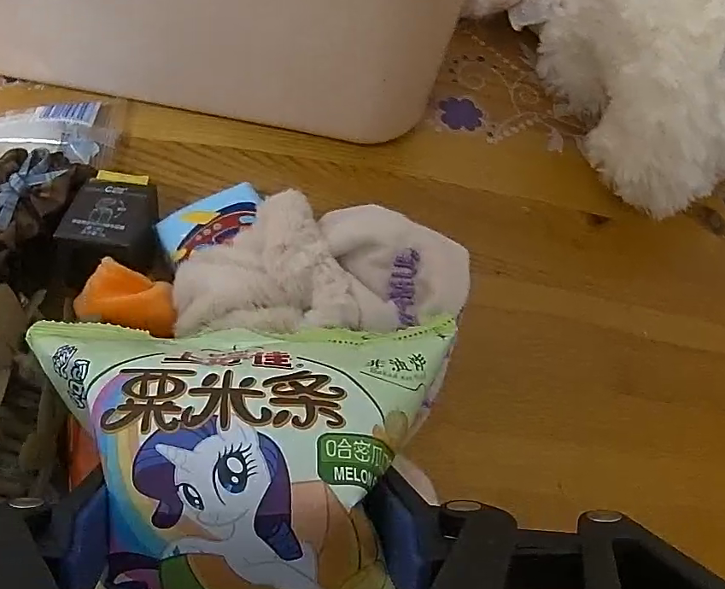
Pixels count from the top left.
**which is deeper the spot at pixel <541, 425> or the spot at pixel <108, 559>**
The spot at pixel <541, 425>

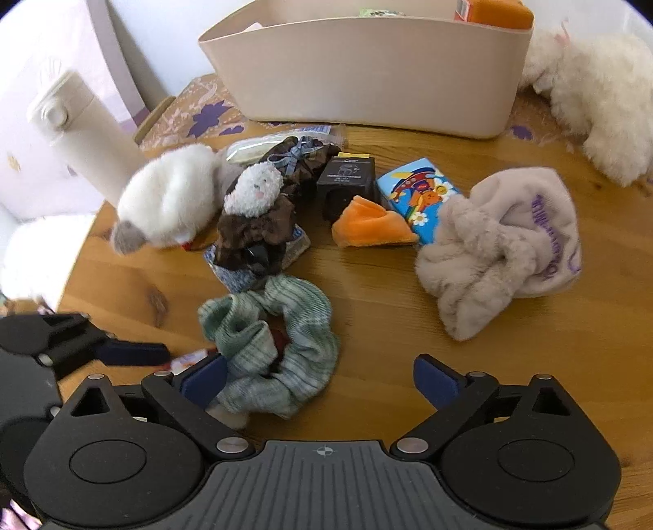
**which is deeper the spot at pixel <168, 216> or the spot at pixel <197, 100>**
The spot at pixel <197, 100>

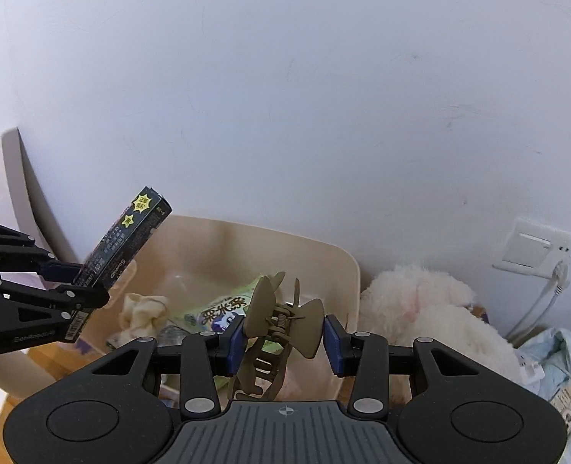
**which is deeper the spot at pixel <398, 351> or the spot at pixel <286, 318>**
The spot at pixel <286, 318>

